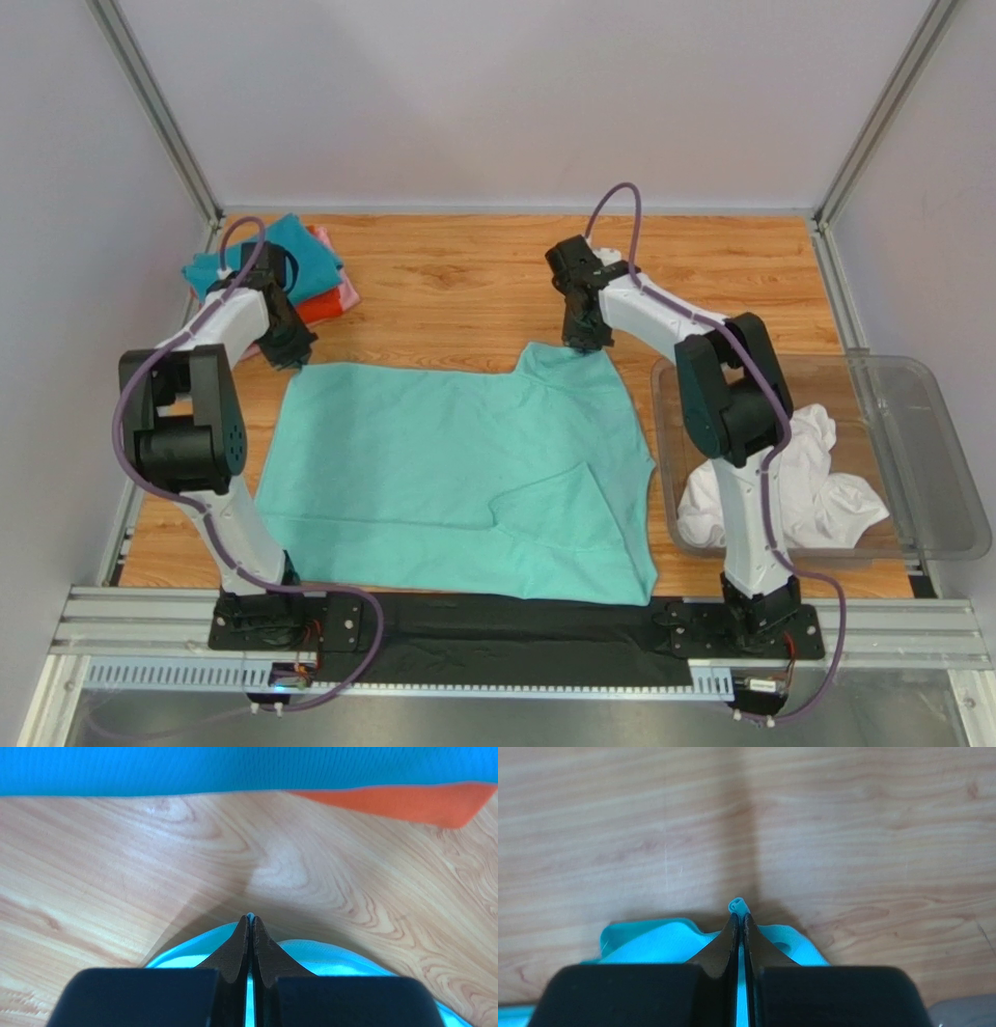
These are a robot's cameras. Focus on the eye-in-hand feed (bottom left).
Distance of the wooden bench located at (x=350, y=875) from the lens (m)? The depth is 0.175 m.
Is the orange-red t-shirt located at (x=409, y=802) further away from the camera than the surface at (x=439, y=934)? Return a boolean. False
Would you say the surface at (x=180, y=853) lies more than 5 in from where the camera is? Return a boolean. True
